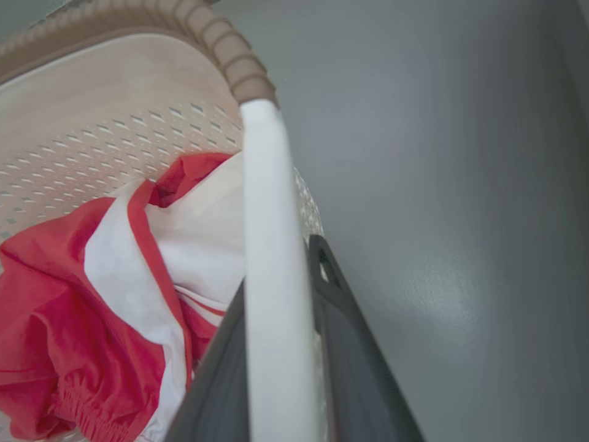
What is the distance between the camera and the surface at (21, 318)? 0.177 metres
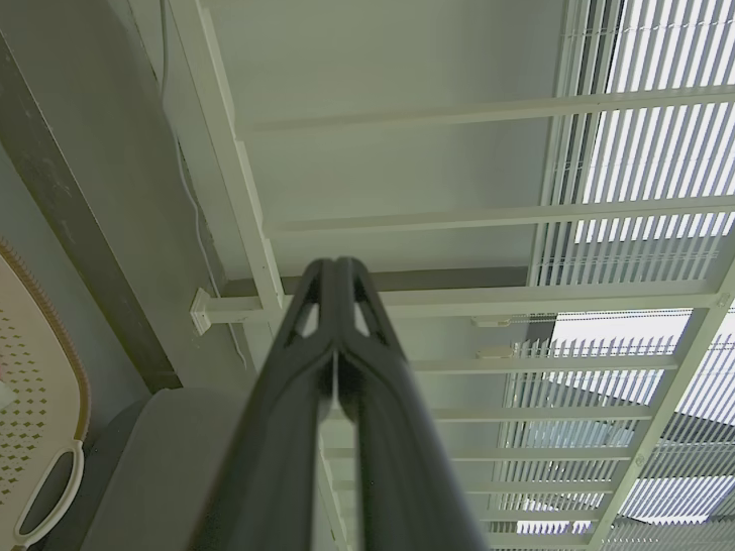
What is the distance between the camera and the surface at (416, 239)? 1.159 metres
